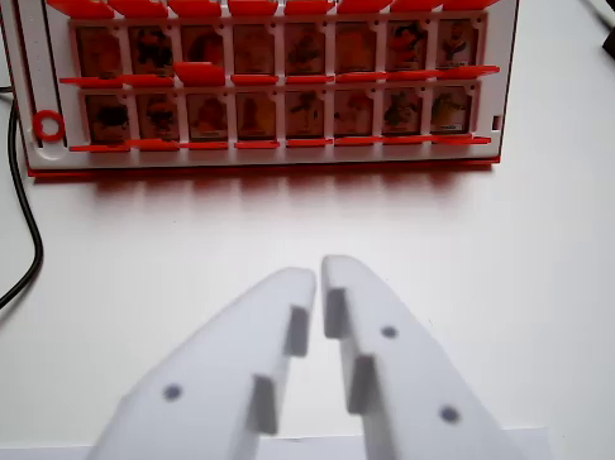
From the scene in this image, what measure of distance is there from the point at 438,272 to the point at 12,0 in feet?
0.96

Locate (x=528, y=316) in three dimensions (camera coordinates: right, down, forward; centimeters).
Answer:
(12.2, 4.8, 25.5)

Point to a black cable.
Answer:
(37,255)

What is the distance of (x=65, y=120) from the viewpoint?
265 millimetres

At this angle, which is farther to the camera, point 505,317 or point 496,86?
point 496,86

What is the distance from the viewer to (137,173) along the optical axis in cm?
28.7

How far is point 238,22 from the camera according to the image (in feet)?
0.85

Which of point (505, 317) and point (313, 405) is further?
point (505, 317)

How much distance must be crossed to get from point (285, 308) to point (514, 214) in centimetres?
24.7

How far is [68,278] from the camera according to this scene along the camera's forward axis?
245 mm

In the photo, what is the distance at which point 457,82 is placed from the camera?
0.28m

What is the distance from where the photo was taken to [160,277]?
25.0cm

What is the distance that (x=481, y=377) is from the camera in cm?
23.5

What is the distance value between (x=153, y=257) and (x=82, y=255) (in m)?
0.04

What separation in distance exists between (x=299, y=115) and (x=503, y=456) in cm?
25.1

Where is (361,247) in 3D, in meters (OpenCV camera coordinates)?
(0.033, 0.010, 0.270)

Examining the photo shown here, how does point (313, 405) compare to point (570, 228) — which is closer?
point (313, 405)

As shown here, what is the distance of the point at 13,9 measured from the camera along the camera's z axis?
242 millimetres

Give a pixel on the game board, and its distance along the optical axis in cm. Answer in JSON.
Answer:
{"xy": [262, 53], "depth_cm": 27.0}
